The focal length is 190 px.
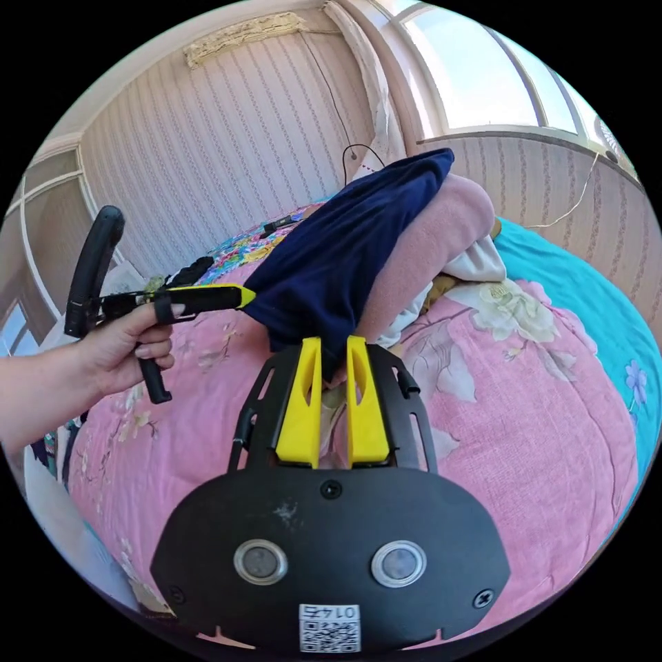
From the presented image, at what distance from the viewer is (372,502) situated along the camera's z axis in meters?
0.041

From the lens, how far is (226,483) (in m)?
0.043

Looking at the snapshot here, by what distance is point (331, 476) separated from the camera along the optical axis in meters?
0.047

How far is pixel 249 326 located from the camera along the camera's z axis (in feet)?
0.730

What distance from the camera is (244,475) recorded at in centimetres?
4.6

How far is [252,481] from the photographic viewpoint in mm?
45

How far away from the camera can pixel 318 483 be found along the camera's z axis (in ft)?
0.150

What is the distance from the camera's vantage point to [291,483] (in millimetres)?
45

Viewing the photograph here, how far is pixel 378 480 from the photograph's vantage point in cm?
4.6
